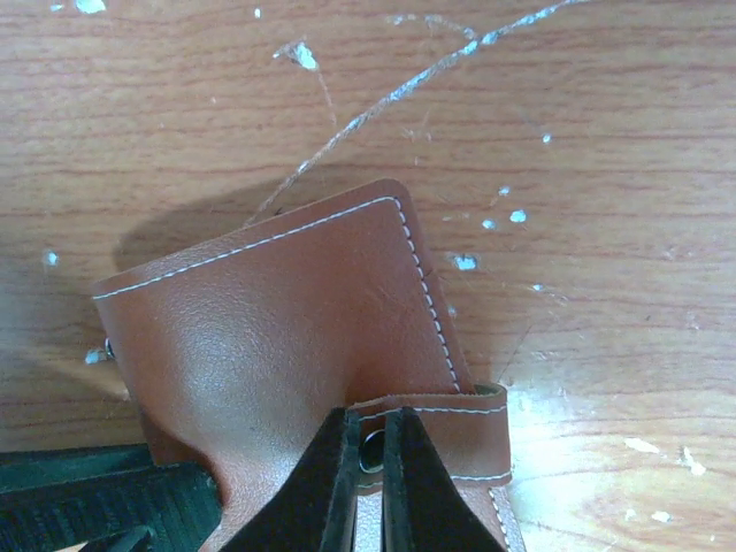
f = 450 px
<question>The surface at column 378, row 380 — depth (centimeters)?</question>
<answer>9.7 cm</answer>
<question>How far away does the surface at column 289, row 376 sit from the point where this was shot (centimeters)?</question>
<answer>9.8 cm</answer>
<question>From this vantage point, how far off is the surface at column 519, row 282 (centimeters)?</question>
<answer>10.3 cm</answer>
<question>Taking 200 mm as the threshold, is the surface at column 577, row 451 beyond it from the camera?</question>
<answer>no</answer>
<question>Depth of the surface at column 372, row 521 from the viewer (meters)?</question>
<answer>0.103 m</answer>
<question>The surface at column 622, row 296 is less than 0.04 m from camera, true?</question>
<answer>no</answer>
